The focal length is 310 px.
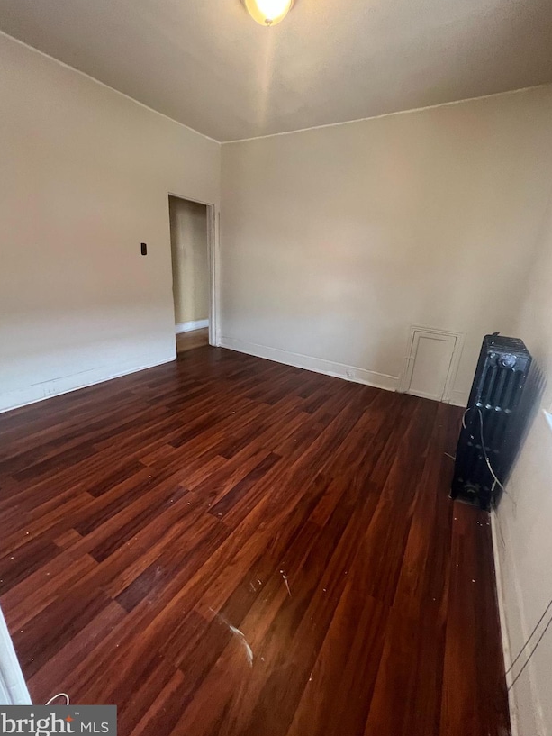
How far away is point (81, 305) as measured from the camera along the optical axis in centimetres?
300

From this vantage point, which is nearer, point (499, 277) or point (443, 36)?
point (443, 36)

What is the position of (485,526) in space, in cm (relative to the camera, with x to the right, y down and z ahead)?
(119, 89, 176)

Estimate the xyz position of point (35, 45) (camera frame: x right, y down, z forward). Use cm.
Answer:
(-175, -236, 224)

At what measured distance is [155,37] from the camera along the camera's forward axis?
202 cm

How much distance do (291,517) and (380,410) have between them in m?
1.61

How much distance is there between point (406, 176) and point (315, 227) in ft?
3.38

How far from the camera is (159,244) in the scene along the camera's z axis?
140 inches

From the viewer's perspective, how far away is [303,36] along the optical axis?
6.24ft

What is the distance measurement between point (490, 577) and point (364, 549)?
1.92 feet

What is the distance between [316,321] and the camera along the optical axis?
12.4 ft

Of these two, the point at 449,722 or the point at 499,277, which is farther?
the point at 499,277

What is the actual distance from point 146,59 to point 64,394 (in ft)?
9.36

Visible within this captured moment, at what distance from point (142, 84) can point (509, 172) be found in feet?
10.4

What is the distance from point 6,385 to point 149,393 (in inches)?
44.0

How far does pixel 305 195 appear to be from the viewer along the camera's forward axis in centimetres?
352

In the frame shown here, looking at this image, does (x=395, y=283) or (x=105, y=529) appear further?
(x=395, y=283)

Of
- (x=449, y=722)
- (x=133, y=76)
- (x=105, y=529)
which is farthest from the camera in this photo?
(x=133, y=76)

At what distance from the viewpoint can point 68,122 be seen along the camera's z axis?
258 centimetres

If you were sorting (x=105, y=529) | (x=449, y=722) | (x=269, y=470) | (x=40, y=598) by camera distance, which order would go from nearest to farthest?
(x=449, y=722)
(x=40, y=598)
(x=105, y=529)
(x=269, y=470)

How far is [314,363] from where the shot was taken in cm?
392

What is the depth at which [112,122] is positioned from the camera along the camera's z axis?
285cm

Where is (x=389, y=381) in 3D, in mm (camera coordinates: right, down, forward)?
(1266, 145, 3444)
